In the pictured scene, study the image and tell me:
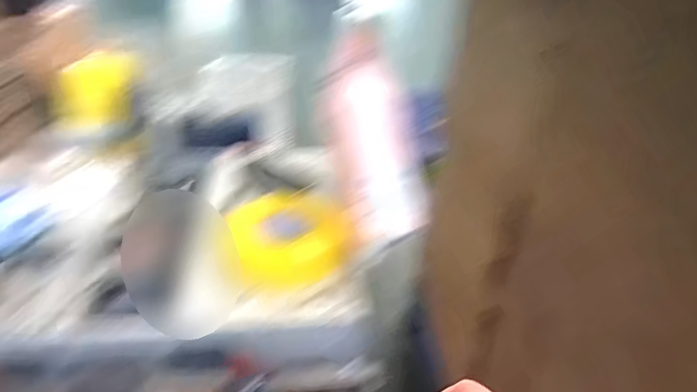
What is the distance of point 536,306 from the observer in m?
1.03

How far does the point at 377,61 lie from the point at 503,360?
70.8 cm

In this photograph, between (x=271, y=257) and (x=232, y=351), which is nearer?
(x=232, y=351)

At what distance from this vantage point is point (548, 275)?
38.90 inches

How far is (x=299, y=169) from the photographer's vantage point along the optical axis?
1061 mm

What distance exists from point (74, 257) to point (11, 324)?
0.13 metres

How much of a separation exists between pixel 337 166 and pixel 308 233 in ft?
0.40

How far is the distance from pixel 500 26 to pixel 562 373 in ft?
2.60

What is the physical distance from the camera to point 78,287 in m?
0.76

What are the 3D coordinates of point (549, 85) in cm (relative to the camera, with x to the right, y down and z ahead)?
(45.7, -25.1, 114.8)

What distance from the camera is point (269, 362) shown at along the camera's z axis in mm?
684

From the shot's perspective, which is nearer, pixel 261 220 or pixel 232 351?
pixel 232 351

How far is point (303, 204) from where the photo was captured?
2.789 feet

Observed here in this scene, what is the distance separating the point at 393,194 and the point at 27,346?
54.2 centimetres

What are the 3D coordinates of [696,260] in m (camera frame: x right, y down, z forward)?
(0.465, 0.086, 0.674)

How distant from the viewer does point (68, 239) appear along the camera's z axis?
2.666 ft

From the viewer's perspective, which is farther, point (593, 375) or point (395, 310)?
point (395, 310)

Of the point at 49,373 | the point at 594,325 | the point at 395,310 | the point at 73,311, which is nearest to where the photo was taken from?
the point at 49,373

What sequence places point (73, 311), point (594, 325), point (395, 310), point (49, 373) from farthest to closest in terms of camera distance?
1. point (395, 310)
2. point (594, 325)
3. point (73, 311)
4. point (49, 373)

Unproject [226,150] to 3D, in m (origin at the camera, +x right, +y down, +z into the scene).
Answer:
(-0.279, -0.103, 1.151)

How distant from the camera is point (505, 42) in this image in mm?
1222

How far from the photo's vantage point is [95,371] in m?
0.66

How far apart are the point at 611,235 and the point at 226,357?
623 mm
